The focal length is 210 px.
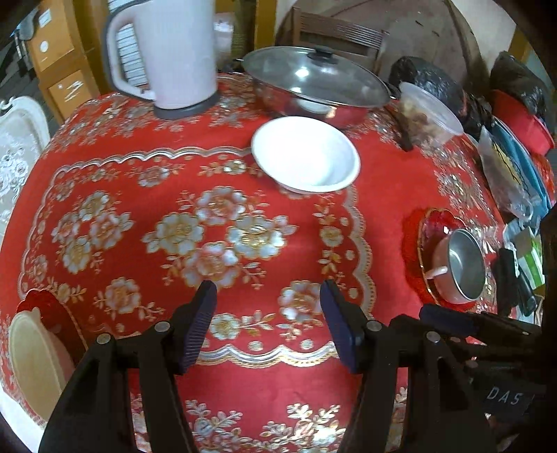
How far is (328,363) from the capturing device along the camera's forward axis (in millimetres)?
182

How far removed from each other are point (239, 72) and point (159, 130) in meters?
0.169

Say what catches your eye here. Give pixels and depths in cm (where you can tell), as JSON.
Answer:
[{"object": "glass lid", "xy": [313, 84]}, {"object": "table", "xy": [285, 393], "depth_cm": 16.7}, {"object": "cream bowl", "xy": [31, 366]}]

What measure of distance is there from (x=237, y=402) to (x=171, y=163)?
31.3 centimetres

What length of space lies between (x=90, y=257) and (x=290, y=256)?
10.20 inches

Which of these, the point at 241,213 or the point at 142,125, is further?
the point at 142,125

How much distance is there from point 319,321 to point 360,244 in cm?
10.5

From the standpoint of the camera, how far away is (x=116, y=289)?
197 millimetres

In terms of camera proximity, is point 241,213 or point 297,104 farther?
point 297,104

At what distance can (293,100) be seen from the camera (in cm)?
26.7

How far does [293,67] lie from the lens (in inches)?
13.70

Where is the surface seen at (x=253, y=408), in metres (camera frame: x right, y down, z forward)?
(-0.014, 0.179, 0.157)

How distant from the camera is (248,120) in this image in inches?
12.95

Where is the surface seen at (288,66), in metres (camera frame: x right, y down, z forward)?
(0.042, -0.330, 0.345)

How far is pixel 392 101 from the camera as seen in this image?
1.404ft

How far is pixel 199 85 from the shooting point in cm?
29.7

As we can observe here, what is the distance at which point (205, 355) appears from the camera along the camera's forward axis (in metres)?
0.180

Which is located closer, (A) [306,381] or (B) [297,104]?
(A) [306,381]
